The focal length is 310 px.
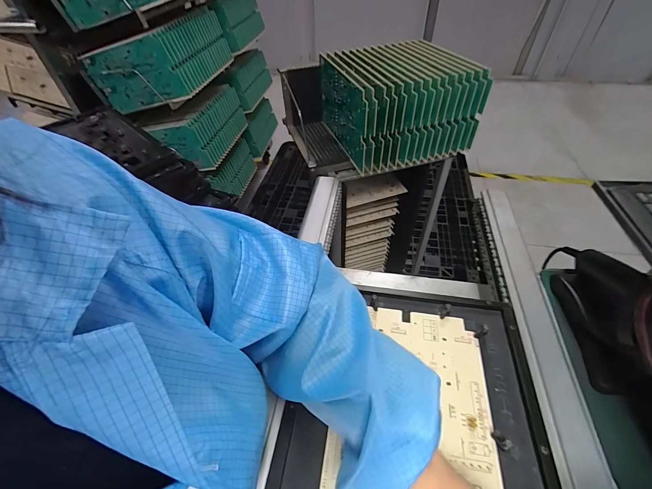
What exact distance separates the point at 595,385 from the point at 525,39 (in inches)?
90.75

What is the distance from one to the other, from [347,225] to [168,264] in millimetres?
740

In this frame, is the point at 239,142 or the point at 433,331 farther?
the point at 239,142

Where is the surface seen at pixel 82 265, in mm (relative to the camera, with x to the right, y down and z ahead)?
(-124, 11, 157)

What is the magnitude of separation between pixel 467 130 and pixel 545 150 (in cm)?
122.3

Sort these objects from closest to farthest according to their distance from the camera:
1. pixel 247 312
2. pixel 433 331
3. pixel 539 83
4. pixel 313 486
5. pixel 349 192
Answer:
pixel 247 312 < pixel 313 486 < pixel 433 331 < pixel 349 192 < pixel 539 83

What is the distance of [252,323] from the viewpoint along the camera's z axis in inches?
10.84

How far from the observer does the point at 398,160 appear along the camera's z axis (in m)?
0.68

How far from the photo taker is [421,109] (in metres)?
0.59

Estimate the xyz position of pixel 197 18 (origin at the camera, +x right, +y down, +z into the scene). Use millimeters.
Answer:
(-396, -700, 955)

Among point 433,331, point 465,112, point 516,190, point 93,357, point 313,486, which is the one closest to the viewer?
point 93,357

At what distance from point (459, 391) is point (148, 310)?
33.8 centimetres

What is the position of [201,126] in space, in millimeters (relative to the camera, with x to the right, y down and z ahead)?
(-404, -387, 1007)

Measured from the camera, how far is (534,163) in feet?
5.12

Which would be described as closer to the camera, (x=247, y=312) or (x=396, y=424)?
(x=396, y=424)

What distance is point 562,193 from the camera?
4.832 ft

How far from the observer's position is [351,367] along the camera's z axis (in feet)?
0.86

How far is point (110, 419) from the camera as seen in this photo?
6.08 inches

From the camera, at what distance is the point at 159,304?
0.621 ft

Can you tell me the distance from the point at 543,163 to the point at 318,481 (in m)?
1.78

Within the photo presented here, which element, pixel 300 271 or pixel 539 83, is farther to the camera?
pixel 539 83

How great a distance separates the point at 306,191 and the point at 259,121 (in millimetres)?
398

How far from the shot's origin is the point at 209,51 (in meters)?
0.95
